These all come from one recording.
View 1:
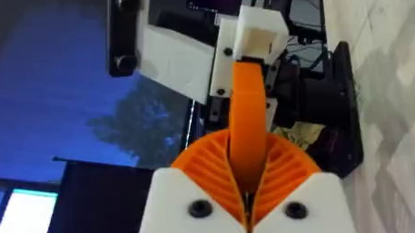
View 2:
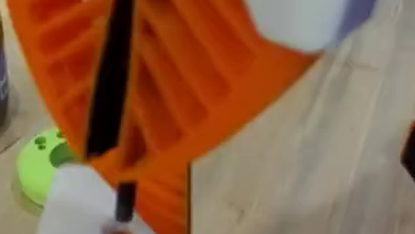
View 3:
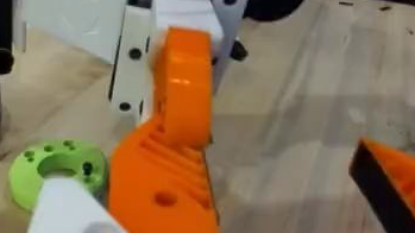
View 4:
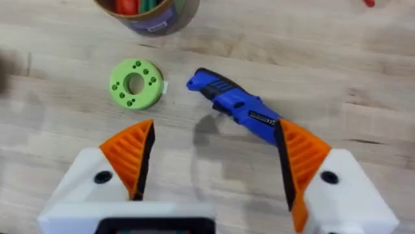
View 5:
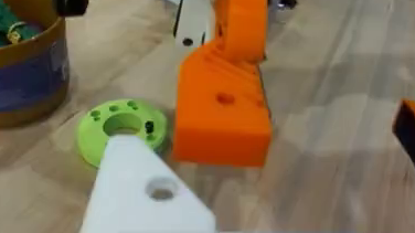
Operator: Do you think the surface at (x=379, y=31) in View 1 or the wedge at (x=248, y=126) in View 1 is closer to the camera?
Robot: the wedge at (x=248, y=126) in View 1
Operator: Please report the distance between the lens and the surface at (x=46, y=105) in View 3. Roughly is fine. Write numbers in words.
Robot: twenty inches
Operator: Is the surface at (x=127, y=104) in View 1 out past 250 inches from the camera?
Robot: no
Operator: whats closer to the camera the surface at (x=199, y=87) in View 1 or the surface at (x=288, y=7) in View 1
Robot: the surface at (x=199, y=87) in View 1
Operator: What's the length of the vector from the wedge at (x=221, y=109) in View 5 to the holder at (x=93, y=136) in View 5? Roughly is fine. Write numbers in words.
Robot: ten inches
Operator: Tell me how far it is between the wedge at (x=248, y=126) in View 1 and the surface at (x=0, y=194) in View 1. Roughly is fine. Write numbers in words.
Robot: one hundred inches
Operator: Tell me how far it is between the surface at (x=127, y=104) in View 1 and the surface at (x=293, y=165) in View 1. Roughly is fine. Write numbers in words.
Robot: ninety-nine inches
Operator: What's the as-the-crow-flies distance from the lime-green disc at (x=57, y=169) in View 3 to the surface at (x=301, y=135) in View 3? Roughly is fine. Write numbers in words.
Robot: eleven inches
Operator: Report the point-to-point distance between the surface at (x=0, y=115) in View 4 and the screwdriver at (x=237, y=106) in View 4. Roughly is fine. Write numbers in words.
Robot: seventeen inches
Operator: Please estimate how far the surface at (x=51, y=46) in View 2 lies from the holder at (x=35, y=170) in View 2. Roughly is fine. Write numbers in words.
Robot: eleven inches
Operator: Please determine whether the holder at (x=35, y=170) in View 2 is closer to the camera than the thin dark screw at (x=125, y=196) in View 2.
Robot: no
